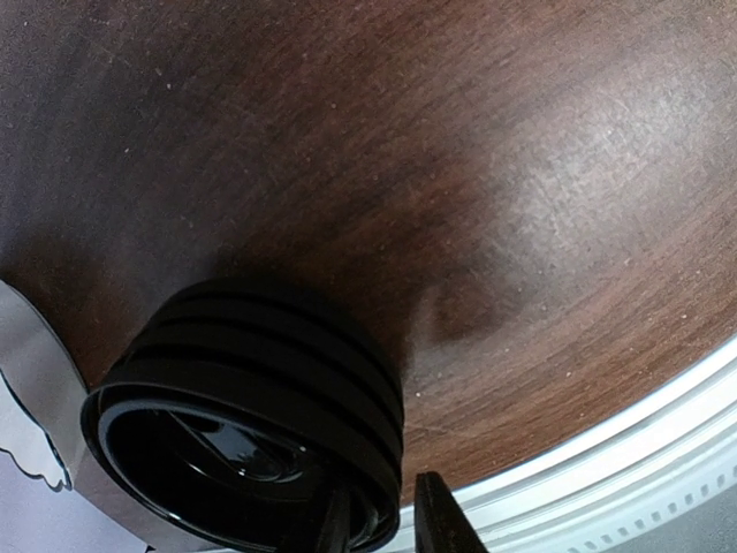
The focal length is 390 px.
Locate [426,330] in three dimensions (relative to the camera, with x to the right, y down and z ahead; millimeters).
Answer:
(15, 13, 121)

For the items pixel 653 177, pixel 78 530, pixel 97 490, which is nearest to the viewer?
pixel 653 177

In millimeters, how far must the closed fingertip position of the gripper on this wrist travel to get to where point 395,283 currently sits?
59

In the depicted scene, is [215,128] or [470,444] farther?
[470,444]

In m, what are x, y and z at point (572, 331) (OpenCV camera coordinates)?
(0.063, 0.014, 0.115)

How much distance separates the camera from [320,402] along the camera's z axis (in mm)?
77

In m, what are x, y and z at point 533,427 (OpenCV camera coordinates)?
(0.060, 0.054, 0.136)

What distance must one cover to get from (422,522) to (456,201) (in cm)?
8.1

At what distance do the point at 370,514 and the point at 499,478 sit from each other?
94 millimetres

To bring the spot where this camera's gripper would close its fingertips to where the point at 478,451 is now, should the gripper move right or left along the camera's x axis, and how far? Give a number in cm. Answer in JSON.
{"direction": "right", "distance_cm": 4.0}

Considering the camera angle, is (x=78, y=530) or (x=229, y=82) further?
(x=78, y=530)

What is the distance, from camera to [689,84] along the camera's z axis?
0.074 m

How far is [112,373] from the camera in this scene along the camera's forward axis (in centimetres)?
6.9

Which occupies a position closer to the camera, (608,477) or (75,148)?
(75,148)

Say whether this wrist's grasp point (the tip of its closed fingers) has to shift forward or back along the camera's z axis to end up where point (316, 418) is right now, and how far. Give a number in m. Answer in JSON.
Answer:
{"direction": "back", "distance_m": 0.021}

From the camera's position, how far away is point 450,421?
0.456 feet

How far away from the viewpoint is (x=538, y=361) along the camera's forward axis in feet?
0.399

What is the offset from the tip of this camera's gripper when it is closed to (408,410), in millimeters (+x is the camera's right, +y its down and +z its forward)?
(10, -8, 45)

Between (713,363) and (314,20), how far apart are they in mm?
182

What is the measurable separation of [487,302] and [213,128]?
3.80 inches

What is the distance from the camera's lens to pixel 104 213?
0.117m

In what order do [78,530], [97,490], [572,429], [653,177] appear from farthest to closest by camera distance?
[78,530], [97,490], [572,429], [653,177]

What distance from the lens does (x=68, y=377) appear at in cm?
14.9

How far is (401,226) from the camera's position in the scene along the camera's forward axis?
107mm

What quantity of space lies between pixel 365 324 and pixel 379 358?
20 mm

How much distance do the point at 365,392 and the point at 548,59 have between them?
9.5 cm

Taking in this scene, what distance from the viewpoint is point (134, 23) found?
0.085 m
